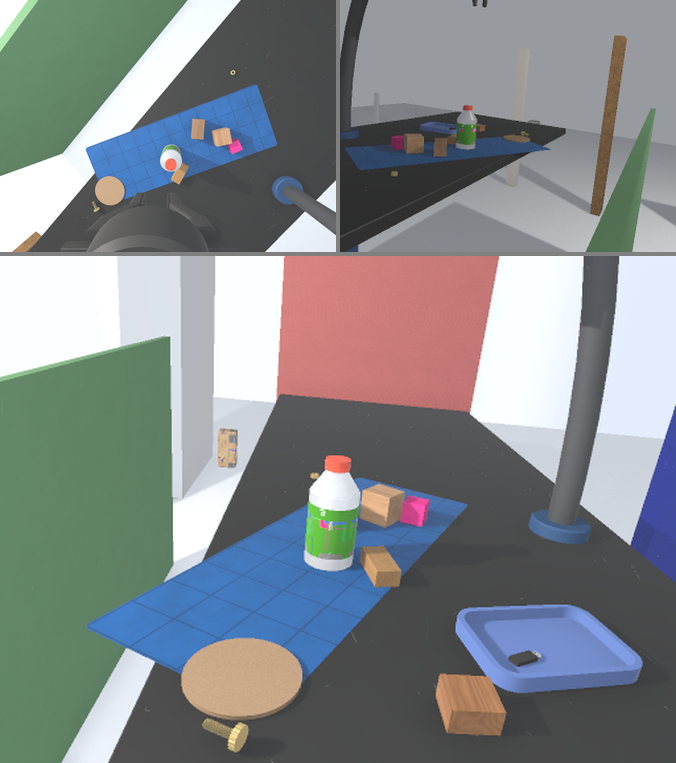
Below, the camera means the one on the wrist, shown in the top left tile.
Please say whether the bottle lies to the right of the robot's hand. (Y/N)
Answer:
Y
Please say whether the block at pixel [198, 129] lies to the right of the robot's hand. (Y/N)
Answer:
Y
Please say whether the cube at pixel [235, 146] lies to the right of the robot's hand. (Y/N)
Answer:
Y
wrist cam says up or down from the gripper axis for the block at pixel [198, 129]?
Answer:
up
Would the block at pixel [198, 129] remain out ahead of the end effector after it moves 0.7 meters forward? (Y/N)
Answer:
N
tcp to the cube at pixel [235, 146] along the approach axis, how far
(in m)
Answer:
0.385
